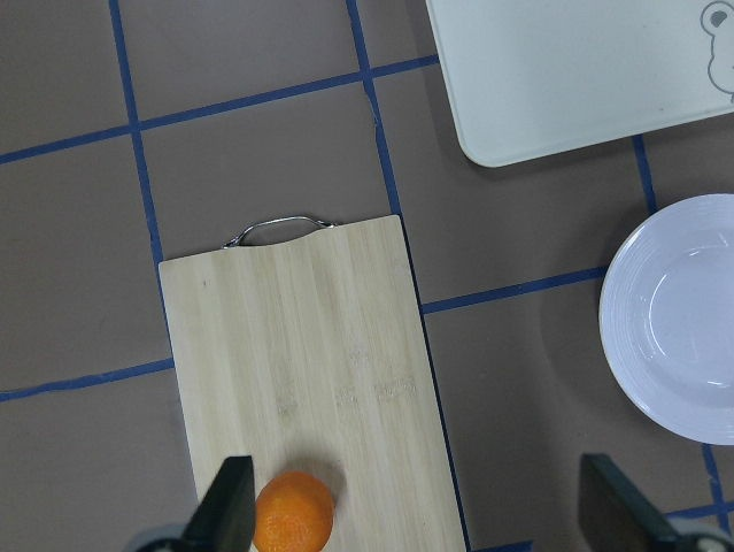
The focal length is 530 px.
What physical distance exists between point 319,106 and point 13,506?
50.3 centimetres

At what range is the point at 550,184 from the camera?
20.20 inches

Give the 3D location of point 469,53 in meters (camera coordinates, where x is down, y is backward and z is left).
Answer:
(-0.217, -0.520, -0.100)

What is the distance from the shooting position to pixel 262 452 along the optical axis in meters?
0.510

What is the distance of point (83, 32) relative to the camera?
546 millimetres

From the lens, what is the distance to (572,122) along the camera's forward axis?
51.2 cm

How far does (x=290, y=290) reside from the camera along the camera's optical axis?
51.4 centimetres

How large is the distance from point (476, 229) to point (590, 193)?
115 mm

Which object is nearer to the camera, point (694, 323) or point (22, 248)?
point (694, 323)

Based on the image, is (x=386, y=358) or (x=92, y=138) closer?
(x=386, y=358)

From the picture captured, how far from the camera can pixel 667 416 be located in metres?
0.469

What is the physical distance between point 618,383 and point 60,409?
546 mm

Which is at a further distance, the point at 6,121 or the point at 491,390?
the point at 6,121

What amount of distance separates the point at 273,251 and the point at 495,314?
8.75 inches

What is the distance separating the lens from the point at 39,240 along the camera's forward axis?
54.0 cm

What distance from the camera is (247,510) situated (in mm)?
141

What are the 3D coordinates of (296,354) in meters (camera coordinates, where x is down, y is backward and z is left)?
(0.075, -0.510, 0.067)

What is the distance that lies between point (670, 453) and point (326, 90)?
480 millimetres

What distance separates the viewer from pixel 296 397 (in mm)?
509

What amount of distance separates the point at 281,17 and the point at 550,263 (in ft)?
1.183

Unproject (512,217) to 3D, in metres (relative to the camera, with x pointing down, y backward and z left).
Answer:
(-0.056, -0.514, -0.141)
